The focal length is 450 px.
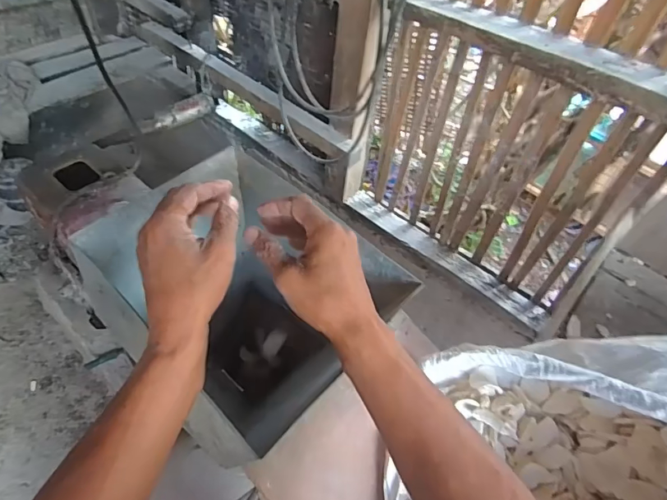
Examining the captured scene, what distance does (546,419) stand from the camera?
1.914ft

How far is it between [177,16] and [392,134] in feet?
2.656

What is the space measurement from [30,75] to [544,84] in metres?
1.703

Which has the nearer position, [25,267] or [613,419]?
[613,419]

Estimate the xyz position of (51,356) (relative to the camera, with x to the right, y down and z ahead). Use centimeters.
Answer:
(-99.5, 37.7, 152.3)

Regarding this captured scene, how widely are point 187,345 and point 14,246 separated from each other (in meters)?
1.861

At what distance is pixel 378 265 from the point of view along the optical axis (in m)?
0.465

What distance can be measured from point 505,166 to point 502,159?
19 millimetres

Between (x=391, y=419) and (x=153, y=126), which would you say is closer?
(x=391, y=419)

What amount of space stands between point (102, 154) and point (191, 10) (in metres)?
0.584

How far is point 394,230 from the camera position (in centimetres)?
139.2

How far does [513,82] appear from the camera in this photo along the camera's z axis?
97.7 cm

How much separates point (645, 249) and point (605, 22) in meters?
0.418

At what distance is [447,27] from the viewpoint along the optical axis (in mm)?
924

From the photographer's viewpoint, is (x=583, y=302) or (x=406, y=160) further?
(x=406, y=160)

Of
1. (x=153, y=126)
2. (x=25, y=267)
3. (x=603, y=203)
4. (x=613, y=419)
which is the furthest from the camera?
(x=25, y=267)

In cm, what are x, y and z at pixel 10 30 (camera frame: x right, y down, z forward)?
(-128.2, -87.0, 170.4)

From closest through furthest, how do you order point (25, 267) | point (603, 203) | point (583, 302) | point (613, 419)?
point (613, 419) < point (583, 302) < point (603, 203) < point (25, 267)

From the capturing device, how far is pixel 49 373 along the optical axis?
1.488 metres

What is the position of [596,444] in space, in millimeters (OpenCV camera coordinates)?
(310, 231, 553)

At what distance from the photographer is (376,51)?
0.972 meters

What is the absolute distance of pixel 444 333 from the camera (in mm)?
1487

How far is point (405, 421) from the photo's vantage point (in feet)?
1.103
